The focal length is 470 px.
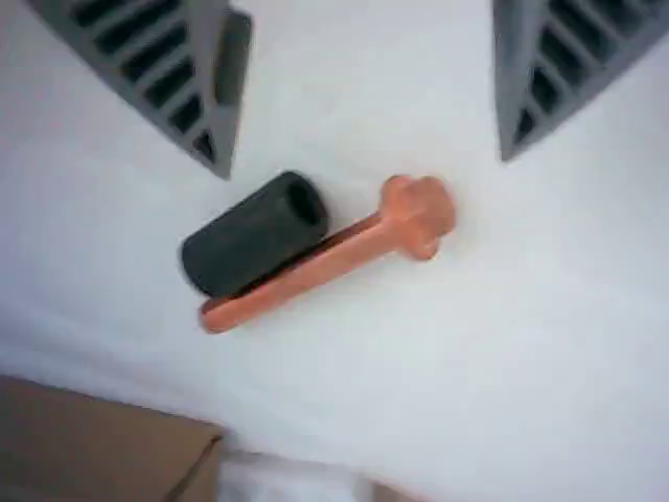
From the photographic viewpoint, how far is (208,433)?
0.192 m

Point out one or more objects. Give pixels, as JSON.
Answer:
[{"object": "sleeve", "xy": [256, 235]}, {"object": "paper", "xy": [523, 346]}, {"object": "bolt", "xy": [344, 246]}]
